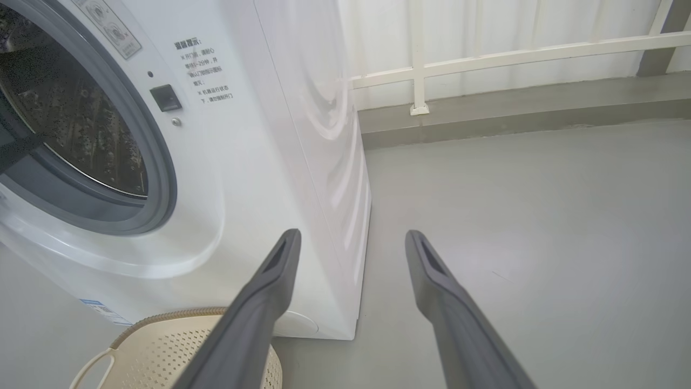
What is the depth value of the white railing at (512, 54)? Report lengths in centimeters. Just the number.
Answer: 96.7
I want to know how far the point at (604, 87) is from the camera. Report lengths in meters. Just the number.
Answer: 0.964
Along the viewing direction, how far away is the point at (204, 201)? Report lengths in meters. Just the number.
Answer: 0.328
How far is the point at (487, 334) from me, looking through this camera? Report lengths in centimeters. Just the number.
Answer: 6.5
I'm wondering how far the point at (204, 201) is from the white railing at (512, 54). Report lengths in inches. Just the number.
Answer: 46.8
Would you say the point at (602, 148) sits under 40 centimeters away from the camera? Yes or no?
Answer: no
